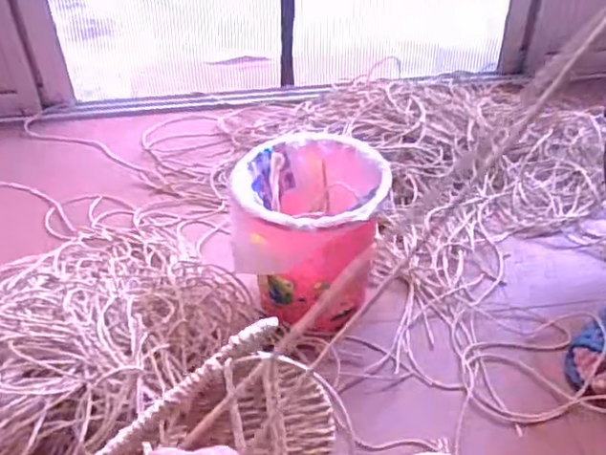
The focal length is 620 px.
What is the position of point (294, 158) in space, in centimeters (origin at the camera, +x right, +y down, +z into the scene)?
(-1.4, -11.5, 103.5)

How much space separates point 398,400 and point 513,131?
2.384ft

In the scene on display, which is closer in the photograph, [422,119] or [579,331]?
[579,331]

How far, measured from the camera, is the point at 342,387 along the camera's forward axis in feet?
3.147

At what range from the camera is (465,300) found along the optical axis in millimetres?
1085

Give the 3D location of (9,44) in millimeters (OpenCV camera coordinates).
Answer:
(-667, -415, 1411)

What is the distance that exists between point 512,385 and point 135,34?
1949mm

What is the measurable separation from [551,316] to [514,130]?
51.2 cm

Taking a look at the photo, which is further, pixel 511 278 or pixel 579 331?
pixel 511 278

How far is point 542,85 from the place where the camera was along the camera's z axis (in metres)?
1.552

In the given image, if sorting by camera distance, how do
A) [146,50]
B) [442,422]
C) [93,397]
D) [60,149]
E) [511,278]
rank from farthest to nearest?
[146,50] > [60,149] > [511,278] > [442,422] > [93,397]

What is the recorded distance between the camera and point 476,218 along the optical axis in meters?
1.231

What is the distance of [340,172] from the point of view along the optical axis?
1033 mm

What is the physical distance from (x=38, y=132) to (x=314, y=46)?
102.4cm

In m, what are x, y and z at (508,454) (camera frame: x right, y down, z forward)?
(0.291, 0.321, 0.878)

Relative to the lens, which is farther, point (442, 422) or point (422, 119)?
point (422, 119)

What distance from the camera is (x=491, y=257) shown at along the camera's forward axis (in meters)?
1.161

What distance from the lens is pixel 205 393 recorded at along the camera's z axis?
14.82 inches

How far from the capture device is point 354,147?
104.3cm

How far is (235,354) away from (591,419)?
733 mm

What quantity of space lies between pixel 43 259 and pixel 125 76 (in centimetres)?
146.2

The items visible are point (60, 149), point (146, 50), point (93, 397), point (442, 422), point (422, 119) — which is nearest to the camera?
point (93, 397)

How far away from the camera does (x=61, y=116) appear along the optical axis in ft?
5.184
